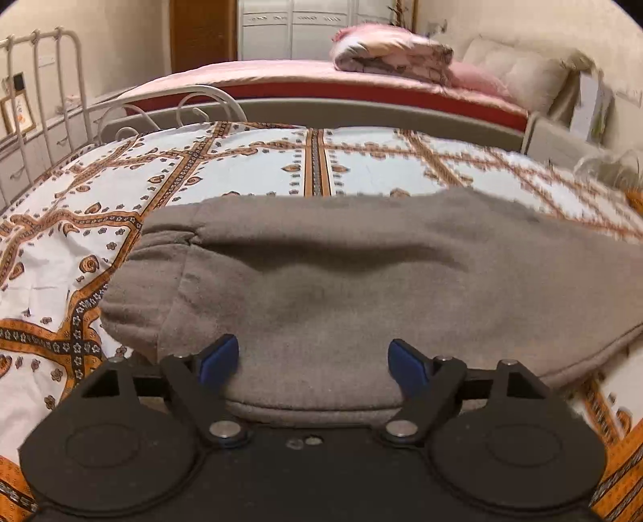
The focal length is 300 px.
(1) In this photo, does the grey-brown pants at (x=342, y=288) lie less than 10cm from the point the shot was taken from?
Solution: no
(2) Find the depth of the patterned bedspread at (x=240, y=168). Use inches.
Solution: Its depth is about 15.3in.
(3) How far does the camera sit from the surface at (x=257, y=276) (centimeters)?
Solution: Close to 18.2cm.
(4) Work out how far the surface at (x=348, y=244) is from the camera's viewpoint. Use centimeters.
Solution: The surface at (x=348, y=244) sits about 20.6cm away.
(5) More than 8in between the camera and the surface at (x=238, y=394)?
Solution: no
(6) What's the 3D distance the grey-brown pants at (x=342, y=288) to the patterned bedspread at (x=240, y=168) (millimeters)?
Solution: Close to 276mm.
